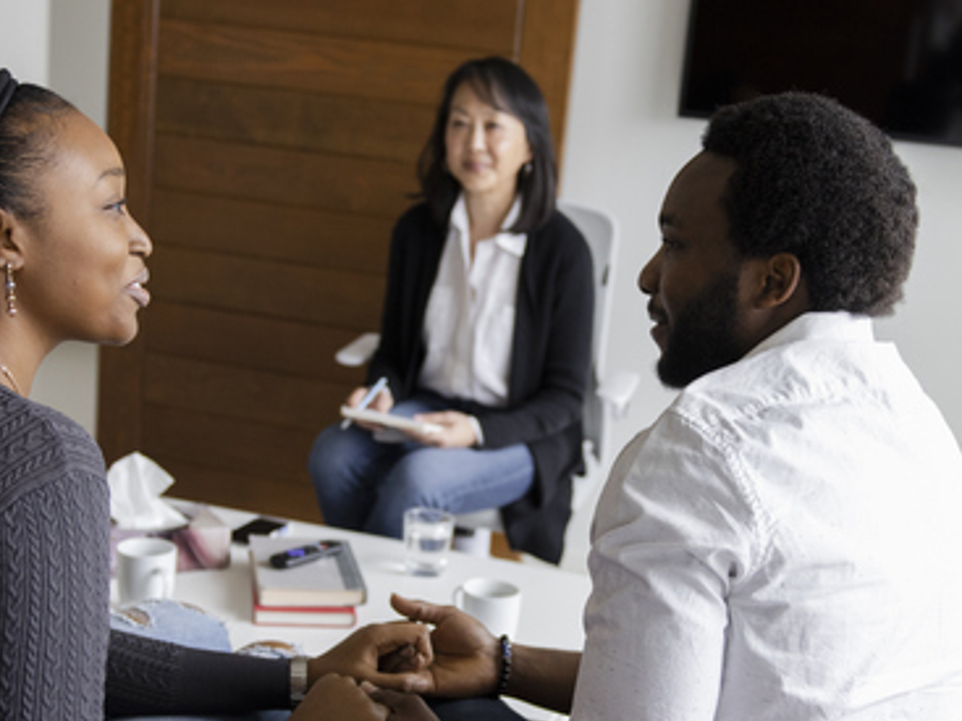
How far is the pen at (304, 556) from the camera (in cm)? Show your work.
Opposite edges: (268, 563), (341, 545)
Actual size parallel to the image plane: about 11.4 cm
Size in the image = sqrt((341 - 268)^2 + (563 - 545)^2) = 75 px
Focal length: about 1410 px
Depth = focal length * actual size / size in the image = 1410 * 11.4 / 75 = 214.3 cm
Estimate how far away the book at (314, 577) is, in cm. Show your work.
Opposite edges: (252, 572), (361, 572)
Actual size parallel to the image plane: about 15.8 cm
Size in the image = 361 - 252 = 109 px
Depth = focal length * actual size / size in the image = 1410 * 15.8 / 109 = 204.4 cm
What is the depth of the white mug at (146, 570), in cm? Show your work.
Opposite edges: (146, 536), (146, 601)
Actual size parallel to the image plane: about 9.3 cm
Size in the image = 601 - 536 = 65 px
Depth = focal length * actual size / size in the image = 1410 * 9.3 / 65 = 201.7 cm
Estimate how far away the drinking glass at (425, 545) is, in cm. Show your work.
Opposite edges: (428, 508), (428, 575)
Actual size parallel to the image plane: about 10.6 cm
Size in the image = 575 - 508 = 67 px
Depth = focal length * actual size / size in the image = 1410 * 10.6 / 67 = 223.1 cm
